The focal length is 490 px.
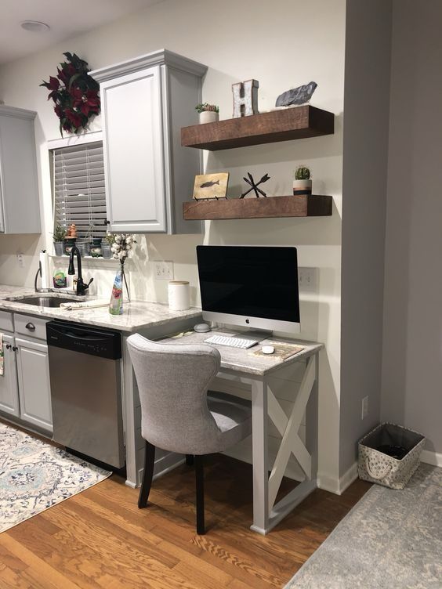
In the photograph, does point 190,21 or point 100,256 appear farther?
point 100,256

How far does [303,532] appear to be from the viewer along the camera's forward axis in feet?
7.52

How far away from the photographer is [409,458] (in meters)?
2.61

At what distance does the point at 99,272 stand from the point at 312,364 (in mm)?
1888

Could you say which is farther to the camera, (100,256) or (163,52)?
(100,256)

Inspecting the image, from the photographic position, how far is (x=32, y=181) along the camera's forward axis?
407cm

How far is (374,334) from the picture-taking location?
2.87 m

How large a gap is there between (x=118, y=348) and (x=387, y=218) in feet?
5.60

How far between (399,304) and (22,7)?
2.98m

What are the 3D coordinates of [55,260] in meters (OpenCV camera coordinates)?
(-1.37, -0.28, 4.05)

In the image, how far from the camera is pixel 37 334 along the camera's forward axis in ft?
10.4

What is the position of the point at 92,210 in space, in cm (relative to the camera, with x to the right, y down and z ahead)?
(-99, -65, 377)

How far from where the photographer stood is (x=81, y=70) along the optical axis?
3.48 meters

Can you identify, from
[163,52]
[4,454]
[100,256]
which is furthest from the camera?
[100,256]

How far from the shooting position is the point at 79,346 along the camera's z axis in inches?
110

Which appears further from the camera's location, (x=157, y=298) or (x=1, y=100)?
(x=1, y=100)

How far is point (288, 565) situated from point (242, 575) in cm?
20

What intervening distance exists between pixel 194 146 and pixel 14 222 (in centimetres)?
199

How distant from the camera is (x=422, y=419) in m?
2.88

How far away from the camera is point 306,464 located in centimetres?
261

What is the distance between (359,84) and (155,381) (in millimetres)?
1784

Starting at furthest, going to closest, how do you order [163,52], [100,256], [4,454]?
[100,256]
[4,454]
[163,52]

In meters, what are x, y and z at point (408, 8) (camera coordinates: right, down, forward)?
(1.02, -1.55, 2.66)
